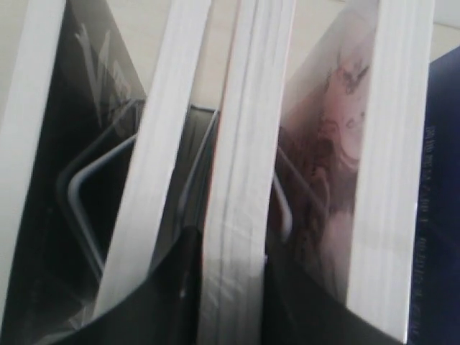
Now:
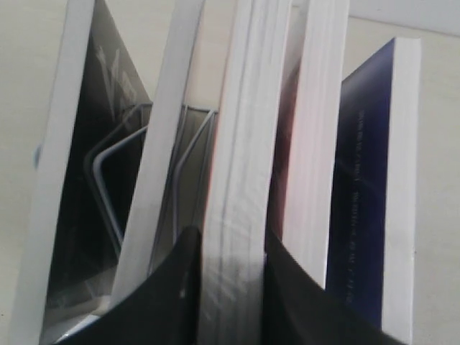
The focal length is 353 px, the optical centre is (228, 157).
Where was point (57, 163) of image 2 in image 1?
[8, 190]
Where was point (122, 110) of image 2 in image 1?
[112, 109]
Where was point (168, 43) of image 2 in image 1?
[179, 22]
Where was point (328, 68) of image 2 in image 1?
[404, 68]
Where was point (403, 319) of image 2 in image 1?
out of view
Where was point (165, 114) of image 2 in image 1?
[171, 124]
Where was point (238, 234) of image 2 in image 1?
moved
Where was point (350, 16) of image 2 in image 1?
[374, 12]
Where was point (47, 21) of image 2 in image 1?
out of view
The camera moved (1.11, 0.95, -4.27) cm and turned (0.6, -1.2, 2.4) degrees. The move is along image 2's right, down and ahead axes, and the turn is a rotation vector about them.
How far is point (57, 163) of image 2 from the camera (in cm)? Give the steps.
Same point in image 1: (8, 190)
Lens distortion: small
Corrected for the turn = (8, 190) rotated by (-0.6, 1.2, -2.4) degrees = (20, 202)
Disparity in y = 202 − 163 = 39 px
Pixels from centre = 202 − 157 = 45 px
Depth = (focal length × move down − pixels from centre × move ahead) ÷ disparity = (353 × 0.95 − 45 × (-4.27)) ÷ 39 = (335.35 − (-192.15)) ÷ 39 = 527.5 ÷ 39 = 13.5 cm
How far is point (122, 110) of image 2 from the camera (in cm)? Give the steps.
Same point in image 1: (112, 109)
Lens distortion: small
Corrected for the turn = (112, 109) rotated by (-0.6, 1.2, -2.4) degrees = (118, 118)
Disparity in y = 118 − 110 = 8 px, too small to triangulate
Depth by eye ≈ 20.4 cm
